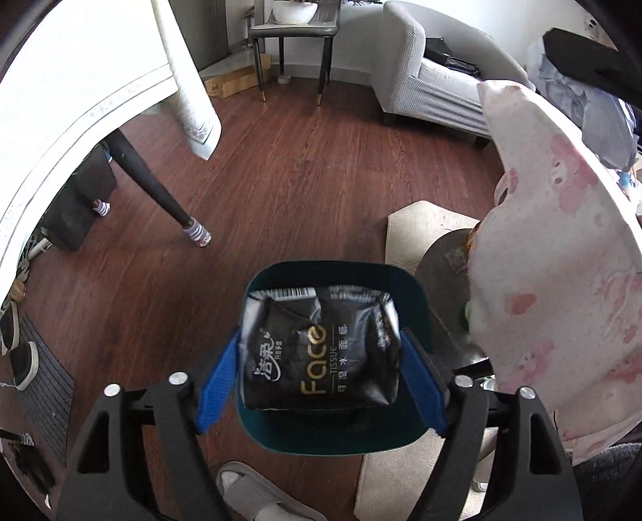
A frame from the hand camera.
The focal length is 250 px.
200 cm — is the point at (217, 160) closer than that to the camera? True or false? True.
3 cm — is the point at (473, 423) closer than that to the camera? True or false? False.
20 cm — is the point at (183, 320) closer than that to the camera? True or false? False.
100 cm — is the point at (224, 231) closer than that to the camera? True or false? True.
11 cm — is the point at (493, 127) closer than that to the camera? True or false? False.
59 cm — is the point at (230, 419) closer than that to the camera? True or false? True.
